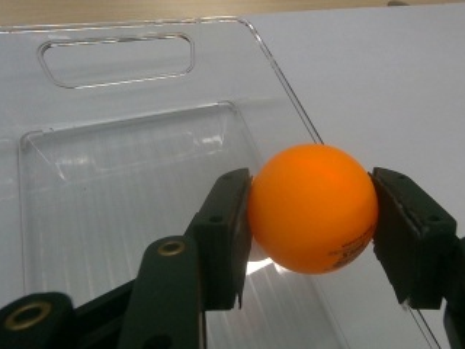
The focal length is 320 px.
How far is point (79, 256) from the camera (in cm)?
18.1
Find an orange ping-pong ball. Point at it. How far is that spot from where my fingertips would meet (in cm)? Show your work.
Where the fingertips would meet: at (307, 195), depth ≈ 11.4 cm
Orange ping-pong ball: at (313, 207), depth ≈ 7.8 cm
Ahead = object depth − fingertip depth = 7.8 − 11.4 = -3.6 cm
Right of the fingertips ≈ -0.2 cm
Down from the fingertips ≈ 0.1 cm
Straight-line distance = √(ahead² + right² + down²) = √((-3.6)² + (-0.2)² + 0.1²) = 3.6 cm
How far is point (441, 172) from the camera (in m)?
0.278
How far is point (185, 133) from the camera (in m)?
0.240
